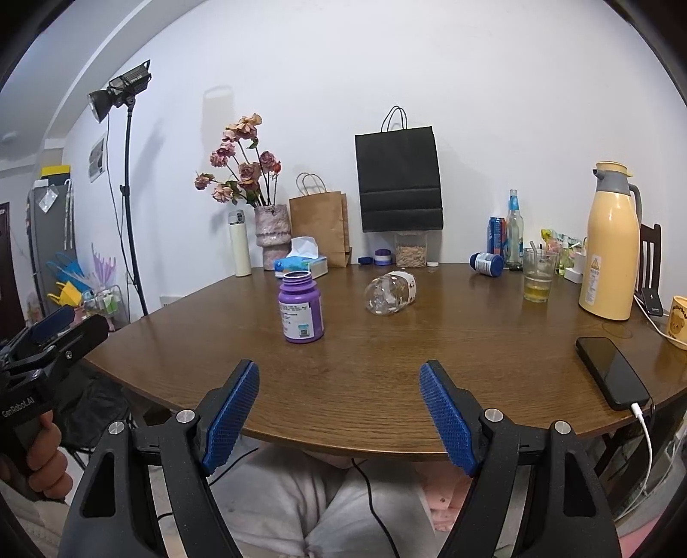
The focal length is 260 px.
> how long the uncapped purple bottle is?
About 106 mm
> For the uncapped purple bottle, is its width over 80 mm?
Nope
